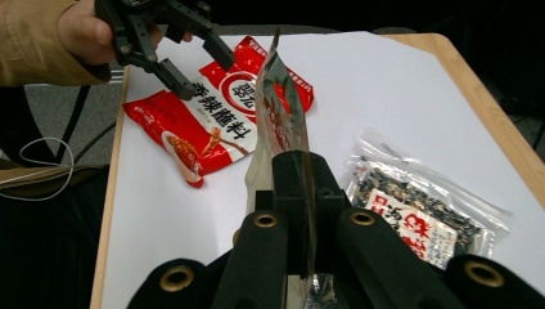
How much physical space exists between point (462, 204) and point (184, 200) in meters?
0.318

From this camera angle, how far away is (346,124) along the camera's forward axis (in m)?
0.388

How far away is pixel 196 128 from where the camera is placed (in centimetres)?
34.2

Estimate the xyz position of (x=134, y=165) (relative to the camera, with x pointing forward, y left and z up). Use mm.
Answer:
(328, 162, -13)

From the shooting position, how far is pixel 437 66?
0.472 metres

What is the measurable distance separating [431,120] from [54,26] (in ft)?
1.577

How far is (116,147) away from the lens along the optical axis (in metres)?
0.345

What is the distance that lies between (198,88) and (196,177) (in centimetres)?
13.7

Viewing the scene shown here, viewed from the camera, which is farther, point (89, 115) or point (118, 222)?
point (89, 115)

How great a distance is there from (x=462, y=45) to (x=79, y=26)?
153.2cm

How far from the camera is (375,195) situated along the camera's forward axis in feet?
1.041

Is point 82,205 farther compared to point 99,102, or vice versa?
point 99,102

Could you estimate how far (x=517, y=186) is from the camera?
35.8 cm

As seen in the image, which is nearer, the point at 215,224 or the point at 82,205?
the point at 215,224

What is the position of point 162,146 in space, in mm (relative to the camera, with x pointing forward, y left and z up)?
(335, 132, 10)

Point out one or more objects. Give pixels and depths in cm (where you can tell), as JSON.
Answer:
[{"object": "clear bag", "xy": [418, 218]}, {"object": "green packet", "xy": [283, 119]}, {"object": "red noodle packet", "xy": [215, 121], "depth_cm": 35.9}]

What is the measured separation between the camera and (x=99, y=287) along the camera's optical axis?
0.262 m

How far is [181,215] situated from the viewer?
11.89 inches
